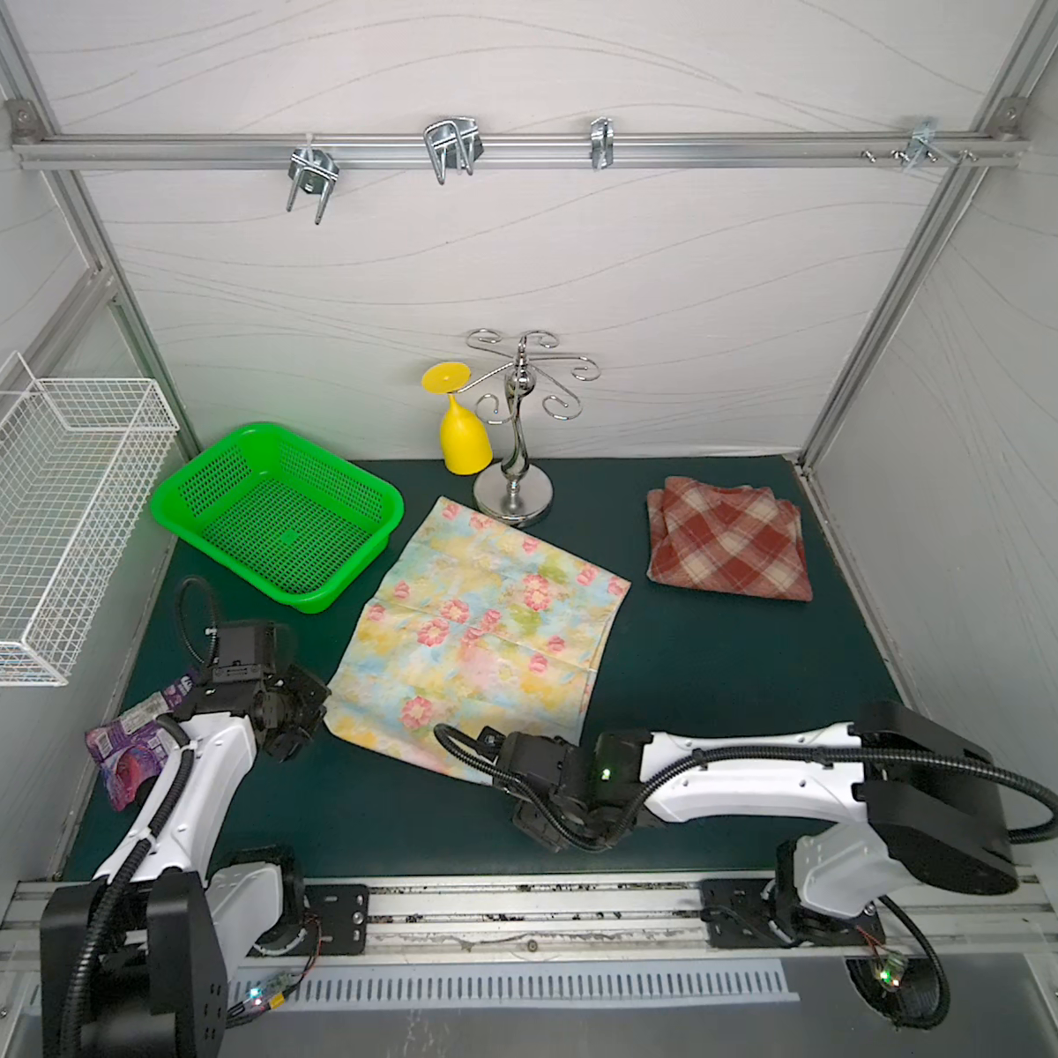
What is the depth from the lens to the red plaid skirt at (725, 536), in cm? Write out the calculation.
Actual size: about 26.7 cm
Edge pixels: (645, 526), (805, 547)
Size in the image = sqrt((805 - 645)^2 + (547 - 526)^2) = 161 px
Focal length: about 640 px
Depth = focal length * actual size / size in the image = 640 * 26.7 / 161 = 106.1 cm
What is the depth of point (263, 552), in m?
1.095
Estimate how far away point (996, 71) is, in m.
0.795
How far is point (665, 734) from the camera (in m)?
0.582
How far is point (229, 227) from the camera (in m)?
0.930
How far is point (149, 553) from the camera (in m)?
1.086
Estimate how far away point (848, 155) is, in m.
0.818
